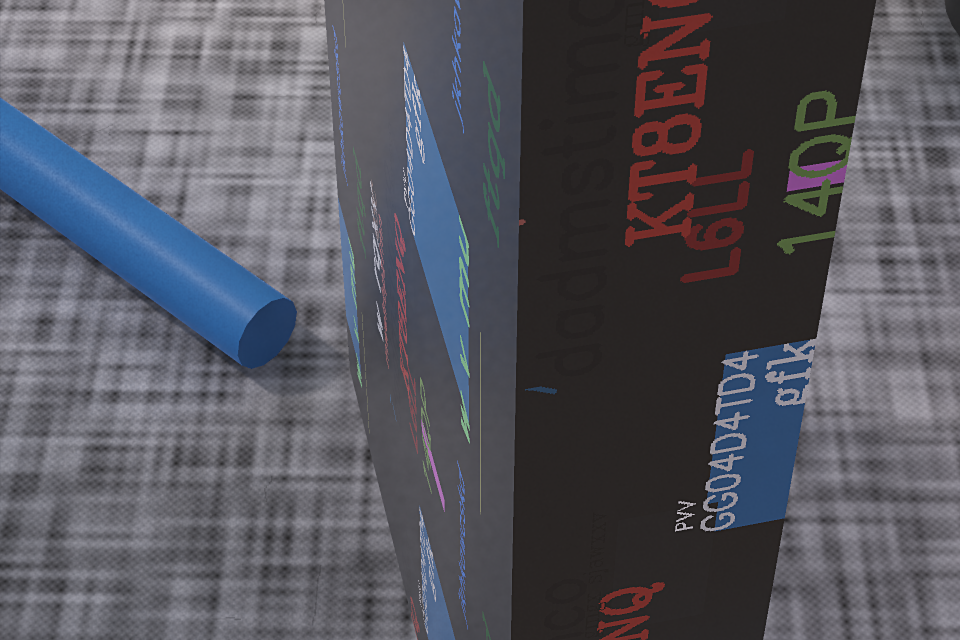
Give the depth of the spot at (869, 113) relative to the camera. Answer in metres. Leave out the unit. 0.718
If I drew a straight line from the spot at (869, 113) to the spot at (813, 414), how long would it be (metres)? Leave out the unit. 0.142
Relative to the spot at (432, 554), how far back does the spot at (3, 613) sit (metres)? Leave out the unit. 0.078
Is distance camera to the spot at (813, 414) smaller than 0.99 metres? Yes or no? yes
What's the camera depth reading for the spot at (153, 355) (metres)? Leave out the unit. 0.640
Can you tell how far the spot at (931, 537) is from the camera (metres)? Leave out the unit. 0.591
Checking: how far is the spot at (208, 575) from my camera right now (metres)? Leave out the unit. 0.582
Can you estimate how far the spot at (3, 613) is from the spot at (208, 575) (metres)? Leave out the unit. 0.058
